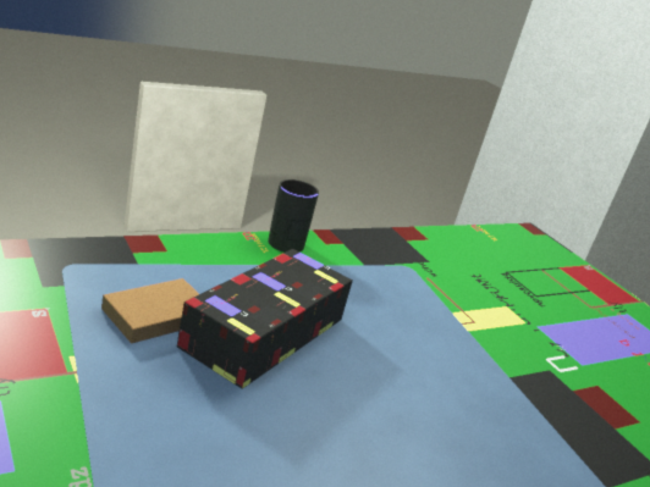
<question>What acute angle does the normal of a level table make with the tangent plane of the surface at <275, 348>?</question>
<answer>0°</answer>
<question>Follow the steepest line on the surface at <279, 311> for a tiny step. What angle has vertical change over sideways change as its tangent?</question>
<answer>0°</answer>
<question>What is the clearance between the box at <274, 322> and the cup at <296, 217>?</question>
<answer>8.9 cm</answer>
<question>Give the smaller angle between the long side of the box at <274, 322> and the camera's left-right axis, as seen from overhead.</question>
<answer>57°</answer>
